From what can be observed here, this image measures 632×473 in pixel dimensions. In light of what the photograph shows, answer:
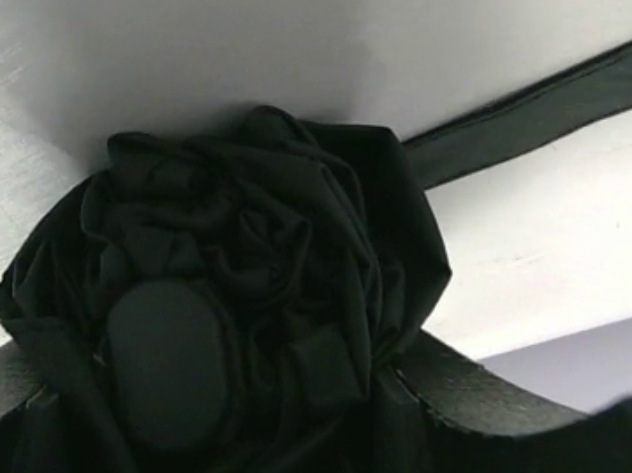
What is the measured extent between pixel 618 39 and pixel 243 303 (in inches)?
2.76

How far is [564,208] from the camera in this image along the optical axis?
18.8 centimetres

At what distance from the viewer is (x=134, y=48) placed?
8.5cm

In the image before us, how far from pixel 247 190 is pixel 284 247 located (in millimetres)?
10

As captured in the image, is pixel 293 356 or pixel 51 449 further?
pixel 293 356

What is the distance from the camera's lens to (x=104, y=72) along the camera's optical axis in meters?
0.089

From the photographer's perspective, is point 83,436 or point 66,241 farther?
point 66,241

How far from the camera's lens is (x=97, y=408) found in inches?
3.31

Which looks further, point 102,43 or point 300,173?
point 300,173

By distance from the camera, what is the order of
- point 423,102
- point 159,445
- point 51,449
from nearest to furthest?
point 51,449
point 159,445
point 423,102

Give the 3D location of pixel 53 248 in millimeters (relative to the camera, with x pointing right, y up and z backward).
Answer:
(-41, -2, -105)

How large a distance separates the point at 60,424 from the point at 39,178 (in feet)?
0.180

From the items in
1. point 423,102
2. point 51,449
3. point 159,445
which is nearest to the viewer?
point 51,449

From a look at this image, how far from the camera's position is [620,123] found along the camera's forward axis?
0.465 feet

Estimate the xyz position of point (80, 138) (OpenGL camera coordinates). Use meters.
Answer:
(-0.036, 0.015, -0.103)

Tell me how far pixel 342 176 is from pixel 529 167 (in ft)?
0.200

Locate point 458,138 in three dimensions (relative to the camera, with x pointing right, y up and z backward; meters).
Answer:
(0.026, 0.018, -0.131)

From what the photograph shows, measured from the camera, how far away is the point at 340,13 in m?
0.089

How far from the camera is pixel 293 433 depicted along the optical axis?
0.095m

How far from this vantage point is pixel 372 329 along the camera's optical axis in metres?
0.097

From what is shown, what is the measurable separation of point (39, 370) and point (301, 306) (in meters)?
0.036

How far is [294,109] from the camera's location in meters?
0.108

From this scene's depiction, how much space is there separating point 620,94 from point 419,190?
4.3 cm
